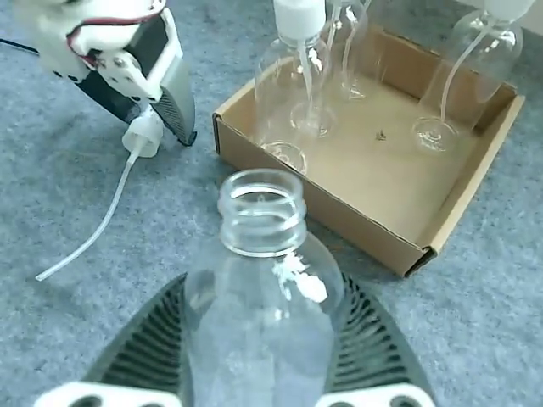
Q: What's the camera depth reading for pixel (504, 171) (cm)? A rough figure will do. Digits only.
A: 28
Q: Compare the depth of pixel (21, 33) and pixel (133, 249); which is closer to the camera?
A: pixel (133, 249)
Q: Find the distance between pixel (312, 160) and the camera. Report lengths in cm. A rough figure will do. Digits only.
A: 27
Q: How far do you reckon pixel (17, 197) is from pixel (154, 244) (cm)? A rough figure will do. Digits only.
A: 9
